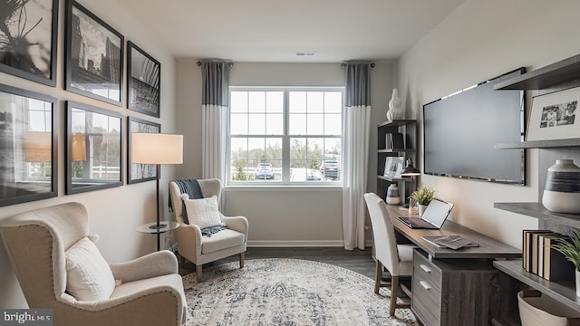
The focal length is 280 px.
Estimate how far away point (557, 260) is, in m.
1.30
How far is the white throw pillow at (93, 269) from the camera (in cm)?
156.3
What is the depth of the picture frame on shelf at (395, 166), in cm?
352.2
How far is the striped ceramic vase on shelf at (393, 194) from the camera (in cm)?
343.6
